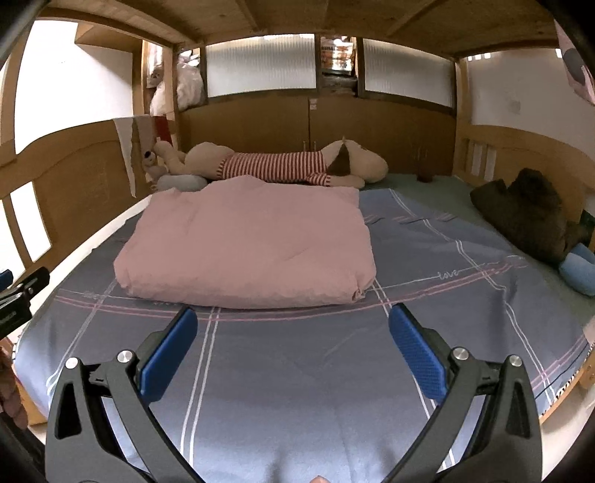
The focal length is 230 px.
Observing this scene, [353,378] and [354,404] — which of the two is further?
[353,378]

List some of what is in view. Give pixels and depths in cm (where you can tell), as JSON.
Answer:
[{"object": "striped shirt", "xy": [283, 167], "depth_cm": 107.4}, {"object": "pink quilt", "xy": [249, 238], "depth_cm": 39.2}, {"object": "dark garment", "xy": [528, 216]}, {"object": "blue cushion", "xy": [580, 271]}, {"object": "blue-grey plaid bedsheet", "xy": [298, 372], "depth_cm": 28.5}]

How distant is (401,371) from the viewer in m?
0.27

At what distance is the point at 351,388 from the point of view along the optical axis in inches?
10.08

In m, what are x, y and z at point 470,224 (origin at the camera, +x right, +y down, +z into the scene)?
(0.630, -0.060, 0.643)

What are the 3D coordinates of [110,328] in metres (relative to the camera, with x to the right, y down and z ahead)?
(-0.366, 0.174, 0.321)

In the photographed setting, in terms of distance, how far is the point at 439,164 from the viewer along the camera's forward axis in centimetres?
132.8

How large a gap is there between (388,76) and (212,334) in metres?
1.61

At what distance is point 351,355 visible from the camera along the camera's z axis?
1.000ft

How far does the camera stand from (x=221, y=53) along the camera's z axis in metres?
1.06

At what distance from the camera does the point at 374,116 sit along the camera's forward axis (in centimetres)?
121.5

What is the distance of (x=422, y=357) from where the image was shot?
0.07 metres

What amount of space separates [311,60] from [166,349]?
1.57 metres

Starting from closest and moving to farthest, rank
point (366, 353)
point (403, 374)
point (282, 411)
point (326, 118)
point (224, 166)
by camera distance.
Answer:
point (282, 411) < point (403, 374) < point (366, 353) < point (224, 166) < point (326, 118)

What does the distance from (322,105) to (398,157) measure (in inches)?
23.15

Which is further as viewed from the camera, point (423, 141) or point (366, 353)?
point (423, 141)

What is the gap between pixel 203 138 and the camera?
127.5cm

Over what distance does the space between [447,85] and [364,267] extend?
1.67 meters
